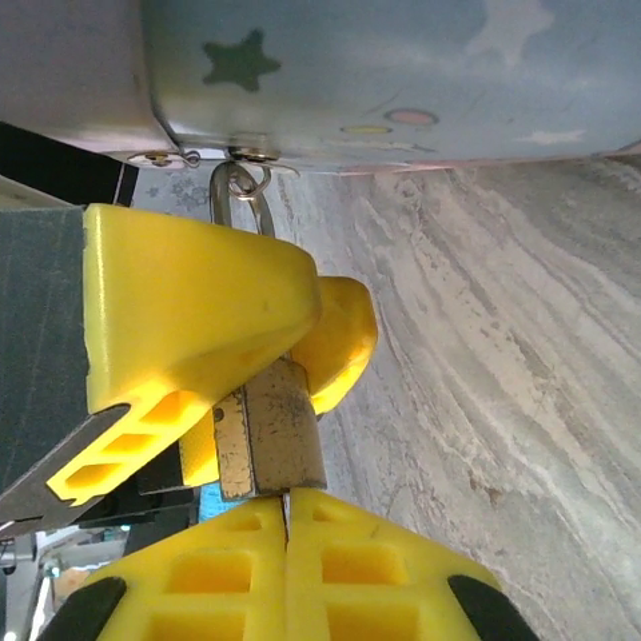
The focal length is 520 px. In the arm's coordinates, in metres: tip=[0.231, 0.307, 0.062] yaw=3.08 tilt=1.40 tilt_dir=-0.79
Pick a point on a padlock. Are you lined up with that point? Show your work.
Padlock: pixel (277, 433)
Going straight down, the gripper lands at: (520, 508)
Offset right in the image ≈ 0.005 m (measured in the arm's xy plane; from this camera angle, the point appears left of the landing spot)
Offset up in the image ≈ 0.015 m
Image right, in the arm's axes = (cos(yaw), sin(yaw)) = (cos(3.08), sin(3.08)) = (-0.998, 0.062)
Image up, in the arm's axes = (-sin(yaw), cos(yaw)) = (-0.062, -0.998)
Move = offset right × image right + offset up × image up = 0.005 × (-0.998, 0.062) + 0.015 × (-0.062, -0.998) = (-0.006, -0.015) m
Goal = tip + move = (0.231, 0.307) + (-0.006, -0.015) = (0.225, 0.292) m
Distance to move = √((-0.006)² + (-0.015)²) = 0.016 m
Lined up (within 0.02 m)? 0.016 < 0.02, so yes
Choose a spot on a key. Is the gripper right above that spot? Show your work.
Key: pixel (286, 505)
Going straight down, the gripper lands at: (520, 508)
Offset right in the image ≈ 0.009 m (measured in the arm's xy plane; from this camera angle, the point appears left of the landing spot)
Offset up in the image ≈ 0.004 m
Image right, in the arm's axes = (cos(yaw), sin(yaw)) = (cos(3.08), sin(3.08)) = (-0.998, 0.062)
Image up, in the arm's axes = (-sin(yaw), cos(yaw)) = (-0.062, -0.998)
Move = offset right × image right + offset up × image up = 0.009 × (-0.998, 0.062) + 0.004 × (-0.062, -0.998) = (-0.009, -0.003) m
Goal = tip + move = (0.231, 0.307) + (-0.009, -0.003) = (0.222, 0.304) m
Distance to move = √((-0.009)² + (-0.003)²) = 0.009 m
Lined up (within 0.02 m)? 0.009 < 0.02, so yes
